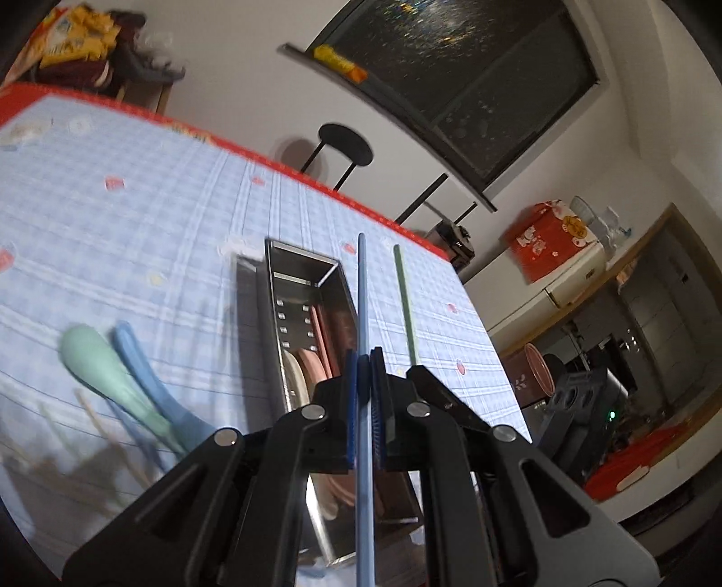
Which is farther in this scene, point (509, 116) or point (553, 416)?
point (509, 116)

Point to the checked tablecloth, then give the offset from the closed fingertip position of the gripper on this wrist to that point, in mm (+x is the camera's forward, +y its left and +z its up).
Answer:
[136, 253], offset (59, 204, 68)

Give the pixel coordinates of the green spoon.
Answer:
[97,361]

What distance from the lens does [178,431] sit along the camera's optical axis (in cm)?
13.3

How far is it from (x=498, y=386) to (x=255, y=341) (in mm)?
477

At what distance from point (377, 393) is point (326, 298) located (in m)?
0.23

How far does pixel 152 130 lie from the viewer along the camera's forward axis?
283 mm

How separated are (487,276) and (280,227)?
183.5 centimetres

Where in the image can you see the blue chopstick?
[362,294]

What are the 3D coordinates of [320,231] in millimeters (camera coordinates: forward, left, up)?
(414, 62, 89)

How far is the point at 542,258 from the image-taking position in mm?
1540

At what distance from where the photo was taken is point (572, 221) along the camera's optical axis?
4.609 feet

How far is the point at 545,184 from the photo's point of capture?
1.54 metres

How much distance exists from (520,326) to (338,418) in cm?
200.0

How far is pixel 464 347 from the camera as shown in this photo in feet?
1.61

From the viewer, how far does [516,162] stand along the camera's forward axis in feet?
4.90

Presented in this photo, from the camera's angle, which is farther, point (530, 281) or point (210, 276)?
point (530, 281)

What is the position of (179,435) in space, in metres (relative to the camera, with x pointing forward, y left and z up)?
(0.132, 0.117, -0.094)

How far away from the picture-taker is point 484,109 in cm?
122.2

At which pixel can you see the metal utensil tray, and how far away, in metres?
(275, 343), 0.198 metres
